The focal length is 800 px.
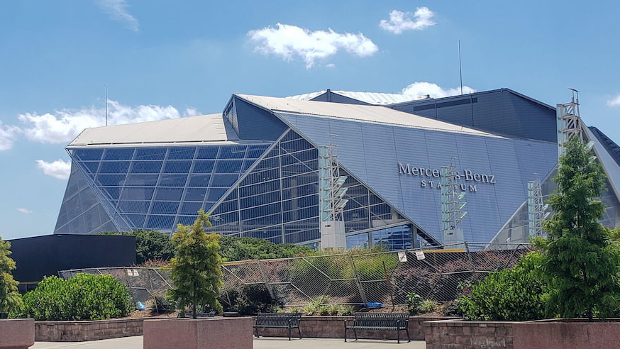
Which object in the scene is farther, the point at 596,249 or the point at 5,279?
the point at 5,279

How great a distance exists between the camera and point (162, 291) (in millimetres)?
30583

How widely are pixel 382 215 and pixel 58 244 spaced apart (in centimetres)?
4616

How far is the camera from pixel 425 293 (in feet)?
74.7

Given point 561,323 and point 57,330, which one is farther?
point 57,330

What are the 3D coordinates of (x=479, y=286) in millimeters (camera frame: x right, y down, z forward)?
(4010, 2639, 18609)

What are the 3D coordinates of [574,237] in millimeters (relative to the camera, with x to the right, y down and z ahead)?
(3909, 927, 11579)

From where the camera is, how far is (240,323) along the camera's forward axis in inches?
689

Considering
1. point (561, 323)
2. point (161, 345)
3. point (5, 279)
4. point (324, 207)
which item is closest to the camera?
point (561, 323)

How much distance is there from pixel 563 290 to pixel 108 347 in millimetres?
15743

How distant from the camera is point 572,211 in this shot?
11915 millimetres

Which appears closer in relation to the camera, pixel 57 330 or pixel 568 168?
pixel 568 168

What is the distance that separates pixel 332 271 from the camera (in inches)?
1018

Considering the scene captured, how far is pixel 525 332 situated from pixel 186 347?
7.78 metres

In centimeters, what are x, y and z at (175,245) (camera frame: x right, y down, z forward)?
(-294, 155, 1757)

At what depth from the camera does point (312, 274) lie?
26.3 metres

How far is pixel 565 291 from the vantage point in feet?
39.1

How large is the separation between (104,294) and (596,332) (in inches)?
818

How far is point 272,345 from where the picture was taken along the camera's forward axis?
868 inches

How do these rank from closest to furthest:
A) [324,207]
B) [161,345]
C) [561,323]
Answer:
[561,323] → [161,345] → [324,207]

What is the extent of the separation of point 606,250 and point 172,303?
33.5ft

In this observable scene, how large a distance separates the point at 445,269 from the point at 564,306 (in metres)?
10.7

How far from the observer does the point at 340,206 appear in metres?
66.6
